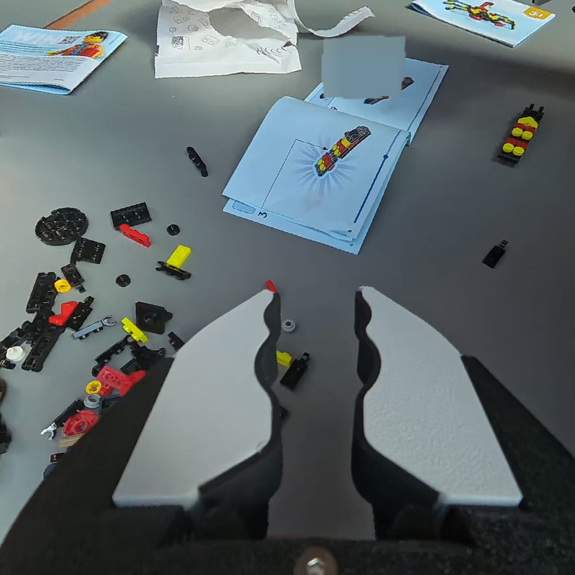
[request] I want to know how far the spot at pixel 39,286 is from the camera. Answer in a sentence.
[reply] The z-distance from the camera to the spot at pixel 39,286 is 9.4 in.
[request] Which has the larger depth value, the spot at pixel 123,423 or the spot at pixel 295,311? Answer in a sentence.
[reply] Of the spot at pixel 123,423 and the spot at pixel 295,311, the one with the larger depth is the spot at pixel 295,311.
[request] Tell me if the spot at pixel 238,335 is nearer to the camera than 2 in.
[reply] No.
